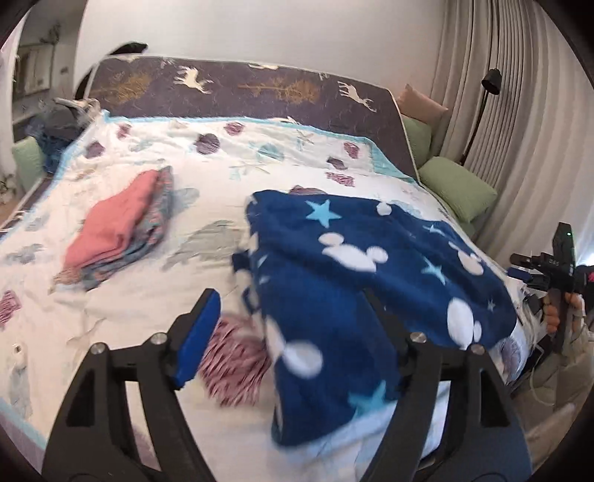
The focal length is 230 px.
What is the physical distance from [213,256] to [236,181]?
0.816ft

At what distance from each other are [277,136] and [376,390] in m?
0.925

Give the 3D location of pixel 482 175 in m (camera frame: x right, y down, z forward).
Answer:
(1.242, -0.389, 1.048)

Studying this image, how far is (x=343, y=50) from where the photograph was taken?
1.101 metres

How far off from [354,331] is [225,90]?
119.3 centimetres

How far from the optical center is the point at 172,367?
0.201 feet

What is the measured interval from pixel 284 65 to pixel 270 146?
0.705m

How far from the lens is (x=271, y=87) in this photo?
103.0 cm

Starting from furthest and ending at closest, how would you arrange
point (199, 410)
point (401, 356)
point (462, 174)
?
point (462, 174)
point (199, 410)
point (401, 356)

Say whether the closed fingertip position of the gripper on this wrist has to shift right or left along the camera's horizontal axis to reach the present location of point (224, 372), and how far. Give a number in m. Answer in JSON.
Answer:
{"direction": "left", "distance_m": 0.060}

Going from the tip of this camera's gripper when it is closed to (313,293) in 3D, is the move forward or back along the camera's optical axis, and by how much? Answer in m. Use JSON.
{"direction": "forward", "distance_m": 0.060}

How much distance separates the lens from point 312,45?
1.057 metres

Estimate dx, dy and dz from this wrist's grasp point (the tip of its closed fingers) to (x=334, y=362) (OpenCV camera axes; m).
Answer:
(0.034, 0.059, 0.020)

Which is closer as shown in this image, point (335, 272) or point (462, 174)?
point (335, 272)

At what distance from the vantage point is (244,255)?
10.59 inches

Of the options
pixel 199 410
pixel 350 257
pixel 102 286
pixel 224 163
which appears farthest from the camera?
pixel 224 163

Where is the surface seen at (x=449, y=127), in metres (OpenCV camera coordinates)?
(1.188, -0.801, 1.250)

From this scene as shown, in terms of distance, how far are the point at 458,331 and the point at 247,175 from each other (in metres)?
0.503

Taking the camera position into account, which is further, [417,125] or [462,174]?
[417,125]

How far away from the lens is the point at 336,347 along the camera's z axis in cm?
15.8

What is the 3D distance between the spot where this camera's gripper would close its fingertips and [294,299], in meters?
0.056

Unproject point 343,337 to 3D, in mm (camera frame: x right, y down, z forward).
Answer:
(42, 79, 163)

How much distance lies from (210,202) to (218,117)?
0.712m

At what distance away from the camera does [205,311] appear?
0.094 metres

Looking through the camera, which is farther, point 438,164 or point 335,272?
point 438,164

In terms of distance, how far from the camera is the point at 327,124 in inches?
42.06

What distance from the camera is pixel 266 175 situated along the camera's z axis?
53.6 centimetres
